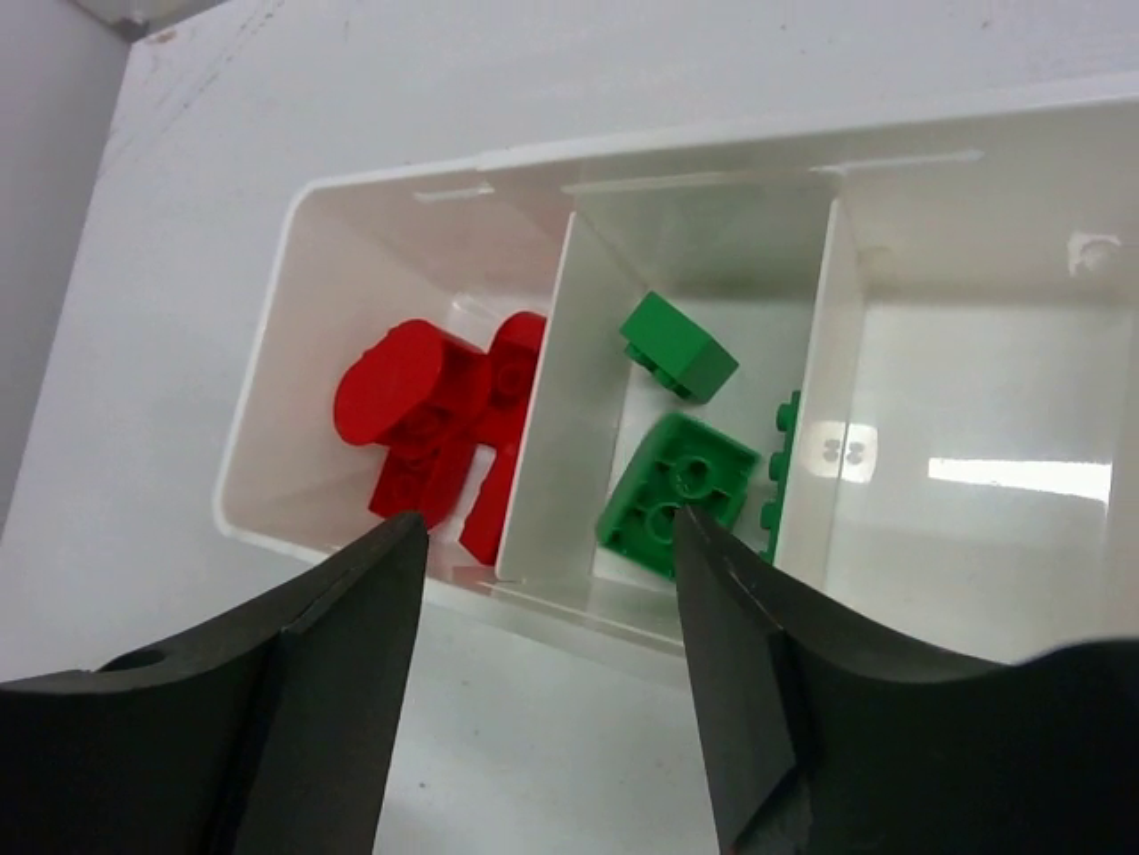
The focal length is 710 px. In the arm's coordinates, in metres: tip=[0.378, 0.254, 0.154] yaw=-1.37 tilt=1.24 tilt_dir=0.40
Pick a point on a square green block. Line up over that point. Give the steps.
Square green block: pixel (686, 360)
Spot straight below the gripper: (735, 577)
Gap right in the image ≈ 0.001 m
Gap up in the image ≈ 0.068 m
Image right, in the arm's axes = (cos(yaw), sin(yaw)) = (cos(-1.37), sin(-1.37)) = (0.199, -0.980)
Image up, in the arm's axes = (-sin(yaw), cos(yaw)) = (0.980, 0.199)
Move = gap right × image right + gap up × image up = 0.001 × (0.199, -0.980) + 0.068 × (0.980, 0.199) = (0.067, 0.013) m
New position = tip + move = (0.378, 0.254) + (0.067, 0.013) = (0.445, 0.267) m
Distance to move = √(0.067² + 0.013²) = 0.068 m
Lined up before moving (within 0.02 m)? 0.068 ≥ 0.02, so no
